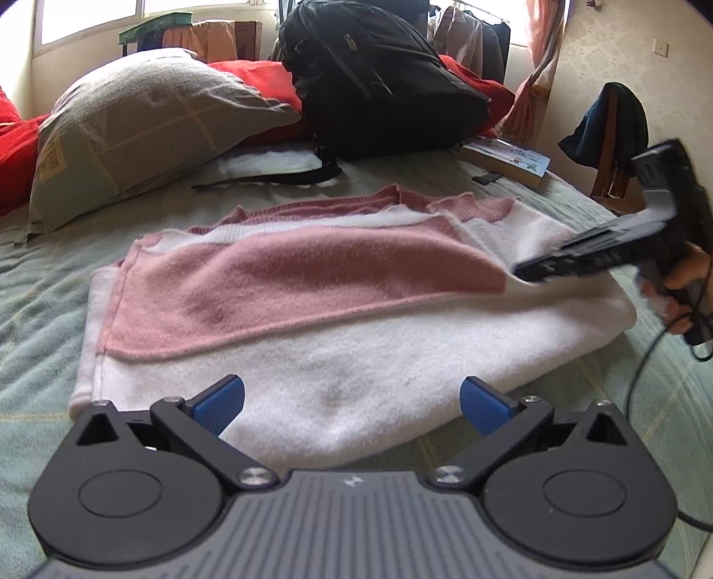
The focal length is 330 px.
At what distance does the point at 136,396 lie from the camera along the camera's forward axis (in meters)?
0.147

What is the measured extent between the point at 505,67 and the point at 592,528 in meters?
2.214

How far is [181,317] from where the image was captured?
200mm

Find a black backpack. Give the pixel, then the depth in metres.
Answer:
(383, 85), 0.400 metres

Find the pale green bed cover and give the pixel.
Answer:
(40, 312)

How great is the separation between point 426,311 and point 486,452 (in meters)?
0.164

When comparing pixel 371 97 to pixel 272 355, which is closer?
pixel 272 355

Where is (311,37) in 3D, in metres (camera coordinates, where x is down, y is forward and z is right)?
(-0.444, 0.429, -0.071)

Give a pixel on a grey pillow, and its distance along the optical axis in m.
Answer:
(147, 129), 0.356 m

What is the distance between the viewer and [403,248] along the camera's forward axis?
0.251 metres

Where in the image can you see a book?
[513,158]

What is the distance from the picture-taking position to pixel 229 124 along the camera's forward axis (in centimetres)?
41.2

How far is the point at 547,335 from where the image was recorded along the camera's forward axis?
0.698ft

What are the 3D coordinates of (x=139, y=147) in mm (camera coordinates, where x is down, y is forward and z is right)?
(-212, 354, -295)

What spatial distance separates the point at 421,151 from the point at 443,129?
0.243 ft

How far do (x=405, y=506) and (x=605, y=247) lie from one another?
221 mm

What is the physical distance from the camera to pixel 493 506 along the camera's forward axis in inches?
1.91

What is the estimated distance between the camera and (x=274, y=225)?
0.297 metres

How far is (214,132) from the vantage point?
1.327 feet

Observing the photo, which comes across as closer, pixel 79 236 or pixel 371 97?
pixel 79 236

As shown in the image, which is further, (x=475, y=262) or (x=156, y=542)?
(x=475, y=262)
